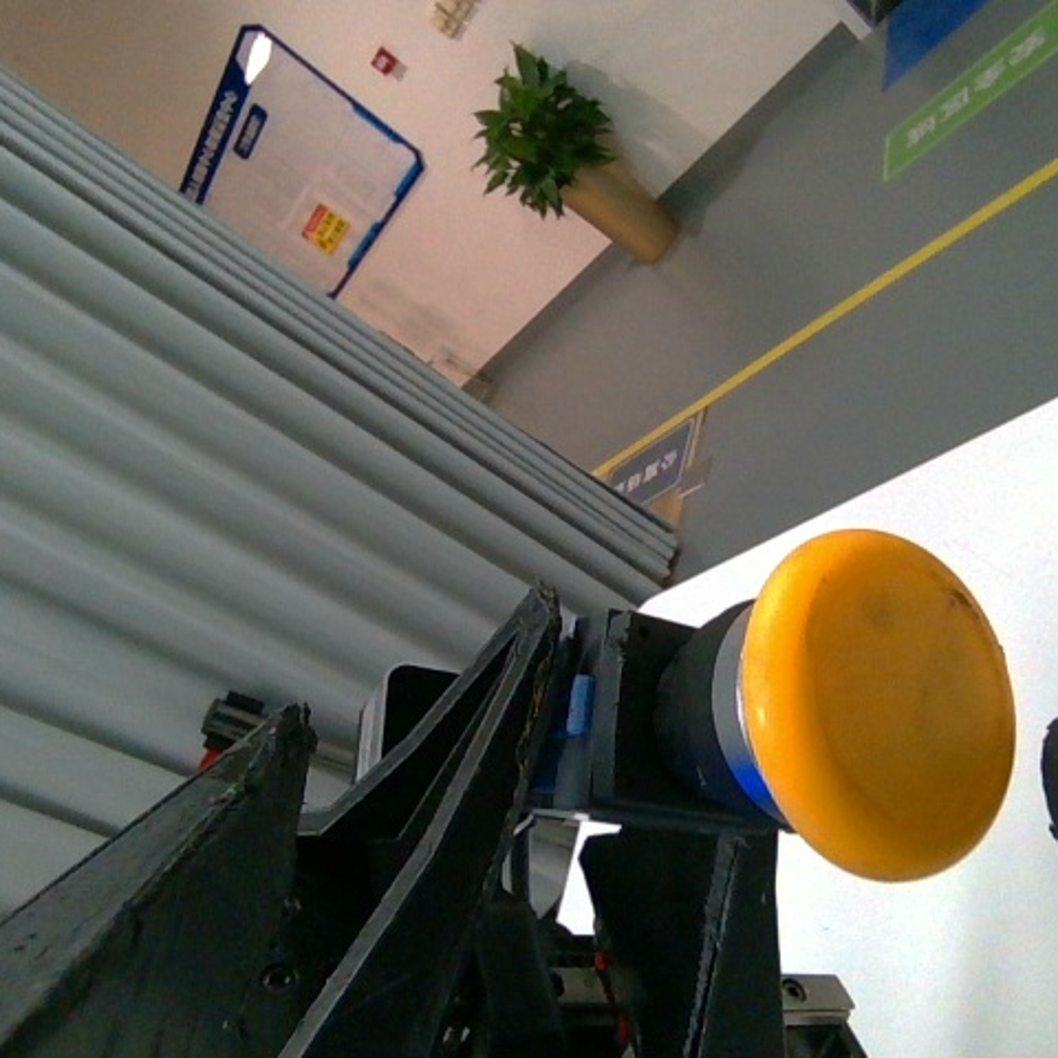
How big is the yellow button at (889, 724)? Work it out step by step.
Actual size ≈ 3.6 cm
Opposite edges: (800, 546), (956, 858)
Size in the image = √((956 − 800)² + (858 − 546)²) = 349 px
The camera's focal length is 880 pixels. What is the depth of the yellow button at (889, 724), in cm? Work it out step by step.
Distance = focal length × actual size ÷ size in the image = 880 × 3.6 ÷ 349 = 9.1 cm
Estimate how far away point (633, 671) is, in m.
0.12
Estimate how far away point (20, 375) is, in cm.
149.1
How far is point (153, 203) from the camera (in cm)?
173.8
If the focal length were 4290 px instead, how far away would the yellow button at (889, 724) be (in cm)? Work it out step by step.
Distance = focal length × actual size ÷ size in the image = 4290 × 3.6 ÷ 349 = 44.3 cm
